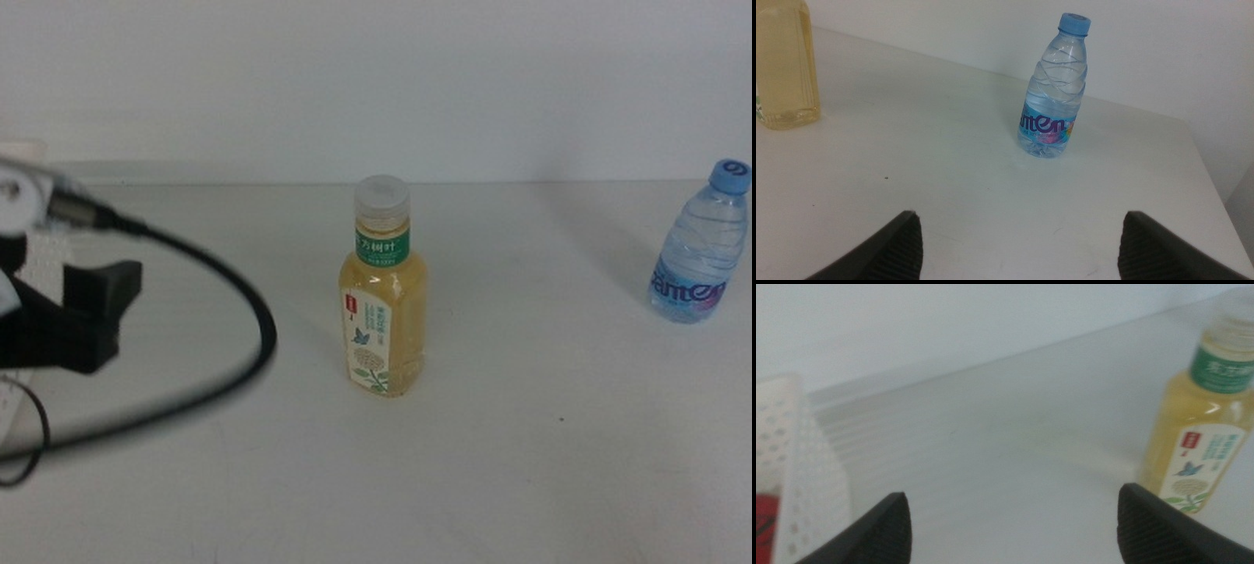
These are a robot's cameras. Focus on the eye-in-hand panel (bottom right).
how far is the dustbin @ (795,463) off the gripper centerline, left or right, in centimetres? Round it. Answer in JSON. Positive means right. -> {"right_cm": -17}
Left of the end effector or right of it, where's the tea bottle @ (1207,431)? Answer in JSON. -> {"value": "right"}
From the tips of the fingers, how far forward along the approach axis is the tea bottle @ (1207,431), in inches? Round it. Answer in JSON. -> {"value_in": 5}
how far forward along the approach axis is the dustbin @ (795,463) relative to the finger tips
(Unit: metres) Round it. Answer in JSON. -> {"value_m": 0.15}
